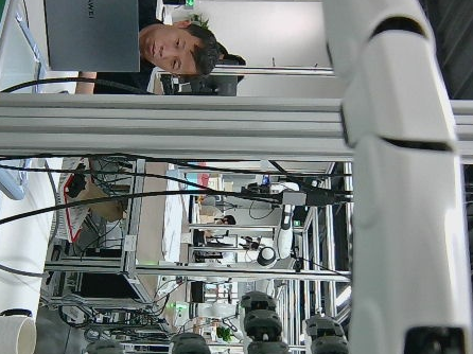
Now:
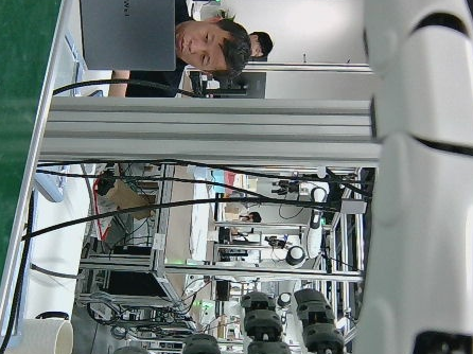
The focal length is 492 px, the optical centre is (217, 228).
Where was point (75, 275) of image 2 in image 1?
[41, 274]
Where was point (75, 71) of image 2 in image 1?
[37, 71]
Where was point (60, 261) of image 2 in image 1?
[25, 260]
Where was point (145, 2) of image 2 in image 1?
[109, 4]
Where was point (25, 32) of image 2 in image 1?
out of view
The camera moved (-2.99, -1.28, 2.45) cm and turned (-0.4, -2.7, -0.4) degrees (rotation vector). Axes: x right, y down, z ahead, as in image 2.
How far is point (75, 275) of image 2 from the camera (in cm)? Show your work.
In image 1: (41, 274)
Lens distortion: small
With the camera's turn undone = (41, 274) rotated by (0.4, 2.7, 0.4) degrees = (67, 269)
Disparity in x = 67 - 75 = -8 px, too small to triangulate
Depth by eye: about 112.4 cm
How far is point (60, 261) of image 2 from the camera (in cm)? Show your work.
In image 1: (25, 260)
Lens distortion: small
With the camera's turn undone = (25, 260) rotated by (0.4, 2.7, 0.4) degrees = (51, 255)
Disparity in x = 51 - 60 = -9 px, too small to triangulate
Depth by eye: about 108.5 cm
